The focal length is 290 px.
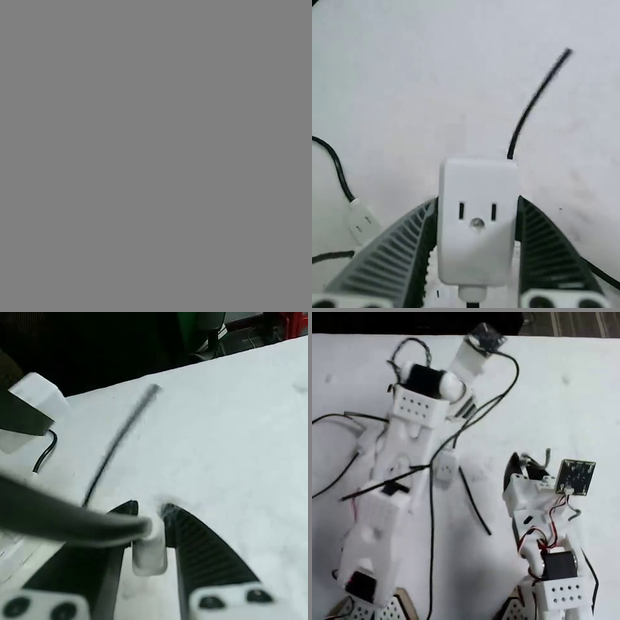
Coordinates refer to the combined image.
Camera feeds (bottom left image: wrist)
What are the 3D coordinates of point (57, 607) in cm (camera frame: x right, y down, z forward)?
(-2.4, 3.5, 7.4)

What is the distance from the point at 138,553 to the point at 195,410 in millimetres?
263

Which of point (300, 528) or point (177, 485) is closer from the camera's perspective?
point (300, 528)

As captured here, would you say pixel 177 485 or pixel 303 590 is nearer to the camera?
pixel 303 590

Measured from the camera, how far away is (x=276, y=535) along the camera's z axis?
0.222m

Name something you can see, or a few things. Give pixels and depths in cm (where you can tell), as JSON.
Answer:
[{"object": "thick black cord", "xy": [47, 516]}, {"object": "small white plug", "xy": [148, 555], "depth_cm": 12.0}]

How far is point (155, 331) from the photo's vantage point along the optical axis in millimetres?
545

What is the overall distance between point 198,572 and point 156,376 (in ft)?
1.270

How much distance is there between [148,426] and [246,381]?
0.135 meters

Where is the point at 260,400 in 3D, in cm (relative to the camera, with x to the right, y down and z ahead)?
(12.1, -7.4, 33.0)

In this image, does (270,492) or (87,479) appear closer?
(270,492)

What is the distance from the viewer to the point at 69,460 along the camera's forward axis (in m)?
0.364

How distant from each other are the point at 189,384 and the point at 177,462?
0.145m

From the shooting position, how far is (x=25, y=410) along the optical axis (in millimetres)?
187

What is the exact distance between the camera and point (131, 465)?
1.059 ft

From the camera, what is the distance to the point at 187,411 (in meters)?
0.357

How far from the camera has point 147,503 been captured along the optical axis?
280mm

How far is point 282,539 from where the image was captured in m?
0.219
